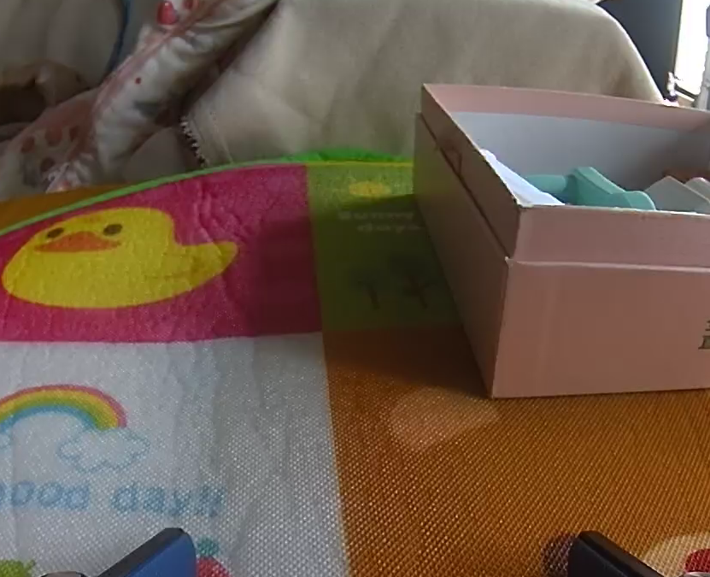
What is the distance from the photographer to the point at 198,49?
0.46m

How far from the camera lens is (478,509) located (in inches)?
6.45

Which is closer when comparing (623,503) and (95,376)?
(623,503)

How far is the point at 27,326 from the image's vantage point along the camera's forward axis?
0.802 feet

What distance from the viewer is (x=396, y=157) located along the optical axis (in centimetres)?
45.1

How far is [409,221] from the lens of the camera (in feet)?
1.12

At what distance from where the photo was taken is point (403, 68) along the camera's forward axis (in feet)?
1.42

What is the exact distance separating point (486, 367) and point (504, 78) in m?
0.30

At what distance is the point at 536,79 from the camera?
1.429 ft

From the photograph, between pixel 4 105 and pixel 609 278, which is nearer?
pixel 609 278

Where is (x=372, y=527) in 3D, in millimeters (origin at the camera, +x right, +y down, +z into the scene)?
(4, 62, 158)

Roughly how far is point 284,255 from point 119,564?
21.0 cm

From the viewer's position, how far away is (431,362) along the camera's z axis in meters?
0.22

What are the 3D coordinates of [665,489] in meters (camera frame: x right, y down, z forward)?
(0.093, 0.057, 0.167)

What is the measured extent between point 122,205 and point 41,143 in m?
0.37

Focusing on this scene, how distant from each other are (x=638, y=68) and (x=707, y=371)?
12.20 inches

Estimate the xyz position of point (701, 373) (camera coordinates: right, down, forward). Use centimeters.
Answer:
(12.4, 2.7, 20.4)

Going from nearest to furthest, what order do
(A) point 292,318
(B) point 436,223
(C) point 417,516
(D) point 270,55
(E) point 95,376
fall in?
(C) point 417,516
(E) point 95,376
(A) point 292,318
(B) point 436,223
(D) point 270,55

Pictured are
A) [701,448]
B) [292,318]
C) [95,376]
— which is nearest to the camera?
[701,448]

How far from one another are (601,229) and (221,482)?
13.3 centimetres

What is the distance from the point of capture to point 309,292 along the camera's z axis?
270 millimetres

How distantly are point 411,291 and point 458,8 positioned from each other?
0.823 feet
